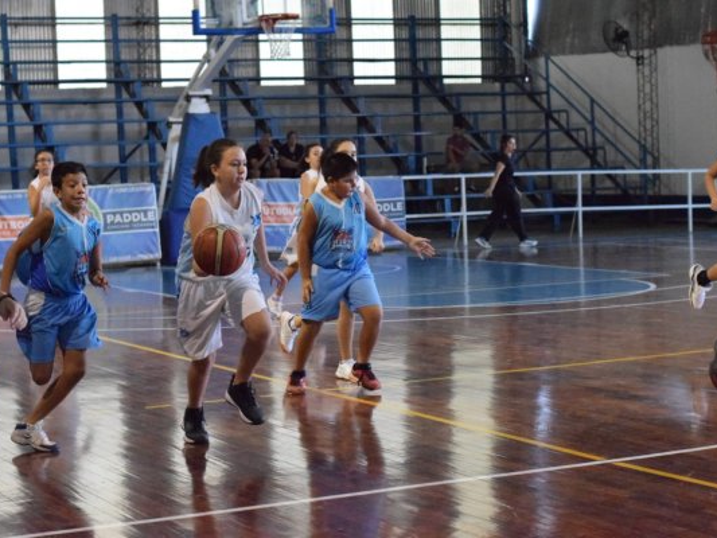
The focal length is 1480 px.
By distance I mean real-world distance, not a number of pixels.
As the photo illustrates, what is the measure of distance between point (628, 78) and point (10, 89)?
12.0 meters

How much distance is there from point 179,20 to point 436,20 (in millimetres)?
5619

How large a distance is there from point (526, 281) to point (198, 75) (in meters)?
6.44

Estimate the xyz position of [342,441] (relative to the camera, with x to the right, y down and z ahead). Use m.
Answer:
(-0.09, 0.92, 7.87)

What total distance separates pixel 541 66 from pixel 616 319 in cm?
1883

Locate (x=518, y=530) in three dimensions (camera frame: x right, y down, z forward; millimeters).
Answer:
(636, 1040, 5893)

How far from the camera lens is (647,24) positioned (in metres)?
28.5

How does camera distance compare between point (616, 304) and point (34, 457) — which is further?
point (616, 304)

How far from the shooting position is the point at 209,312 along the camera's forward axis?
7856 mm

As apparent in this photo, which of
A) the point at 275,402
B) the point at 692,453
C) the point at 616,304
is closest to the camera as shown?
the point at 692,453

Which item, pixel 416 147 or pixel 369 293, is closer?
pixel 369 293

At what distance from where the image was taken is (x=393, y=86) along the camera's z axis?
2979cm

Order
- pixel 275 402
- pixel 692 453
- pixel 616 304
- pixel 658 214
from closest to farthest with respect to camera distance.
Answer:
pixel 692 453
pixel 275 402
pixel 616 304
pixel 658 214

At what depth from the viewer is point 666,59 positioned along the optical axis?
1114 inches

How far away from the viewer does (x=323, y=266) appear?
9.42 metres

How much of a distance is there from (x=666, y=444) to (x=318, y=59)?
21569 millimetres

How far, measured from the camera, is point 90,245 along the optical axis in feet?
26.5

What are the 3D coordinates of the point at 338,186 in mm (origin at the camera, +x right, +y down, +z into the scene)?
(-126, -517, 9275)

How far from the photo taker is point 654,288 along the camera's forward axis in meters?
15.7

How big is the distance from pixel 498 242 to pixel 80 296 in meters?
16.7

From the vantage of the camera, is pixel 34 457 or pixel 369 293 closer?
pixel 34 457

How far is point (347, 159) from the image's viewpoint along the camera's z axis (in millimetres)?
9298

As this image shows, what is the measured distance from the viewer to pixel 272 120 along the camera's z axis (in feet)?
88.7
